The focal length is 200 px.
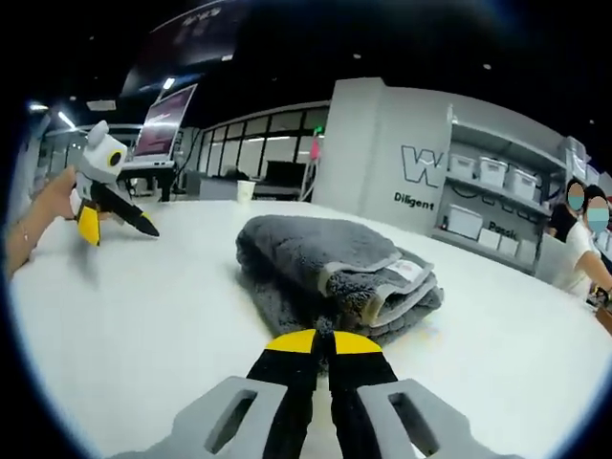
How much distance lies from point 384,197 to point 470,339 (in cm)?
249.7

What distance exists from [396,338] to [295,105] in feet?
14.005

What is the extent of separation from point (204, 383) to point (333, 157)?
9.034 feet

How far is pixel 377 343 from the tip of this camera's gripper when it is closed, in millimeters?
62

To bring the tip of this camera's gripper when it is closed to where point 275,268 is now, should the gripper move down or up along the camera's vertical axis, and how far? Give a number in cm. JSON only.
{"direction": "up", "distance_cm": 2.9}

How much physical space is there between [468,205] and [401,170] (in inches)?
37.73

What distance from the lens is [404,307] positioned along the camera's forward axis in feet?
0.461

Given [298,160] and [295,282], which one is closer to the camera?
[295,282]

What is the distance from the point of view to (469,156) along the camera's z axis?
5.666 feet

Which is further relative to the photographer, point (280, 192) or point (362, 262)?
point (280, 192)

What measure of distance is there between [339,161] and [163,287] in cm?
262.9

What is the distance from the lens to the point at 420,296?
0.509 feet

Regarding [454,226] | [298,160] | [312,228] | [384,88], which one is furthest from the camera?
[298,160]

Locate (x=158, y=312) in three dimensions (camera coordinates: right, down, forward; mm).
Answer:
(-138, 65, 127)

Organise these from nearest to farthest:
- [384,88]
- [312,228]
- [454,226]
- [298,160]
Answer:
[312,228] → [454,226] → [384,88] → [298,160]

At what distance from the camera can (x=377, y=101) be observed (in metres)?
2.133

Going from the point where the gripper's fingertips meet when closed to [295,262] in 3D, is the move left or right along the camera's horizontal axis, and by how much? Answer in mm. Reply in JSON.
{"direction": "left", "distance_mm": 28}

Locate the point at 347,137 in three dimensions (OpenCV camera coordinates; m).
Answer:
(0.405, -1.338, 2.418)

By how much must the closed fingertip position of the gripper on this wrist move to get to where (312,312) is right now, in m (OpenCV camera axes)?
(-0.015, -0.003, 0.008)

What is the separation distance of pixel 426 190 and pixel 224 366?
2.590 metres

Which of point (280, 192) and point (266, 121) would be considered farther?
point (266, 121)

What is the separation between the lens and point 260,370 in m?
0.066

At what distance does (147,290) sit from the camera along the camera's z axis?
146mm

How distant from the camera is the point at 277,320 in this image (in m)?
0.151

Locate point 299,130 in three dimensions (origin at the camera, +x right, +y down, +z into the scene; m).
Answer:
(-0.336, -2.106, 3.542)

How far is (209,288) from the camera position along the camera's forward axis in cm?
18.7

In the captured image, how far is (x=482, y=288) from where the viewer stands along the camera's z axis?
308 millimetres
